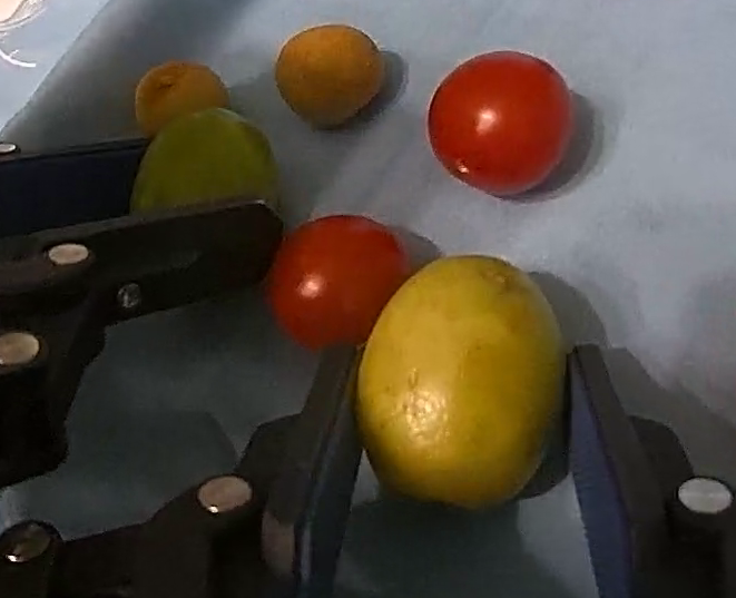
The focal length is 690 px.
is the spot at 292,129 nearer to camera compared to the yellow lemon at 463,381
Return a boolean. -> False
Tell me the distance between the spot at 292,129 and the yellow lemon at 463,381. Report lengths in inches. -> 3.9
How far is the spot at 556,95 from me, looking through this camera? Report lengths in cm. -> 13.1
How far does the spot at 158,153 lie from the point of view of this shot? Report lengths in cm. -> 14.4
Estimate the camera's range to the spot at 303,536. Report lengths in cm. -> 7.8
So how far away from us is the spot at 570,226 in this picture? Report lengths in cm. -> 14.0
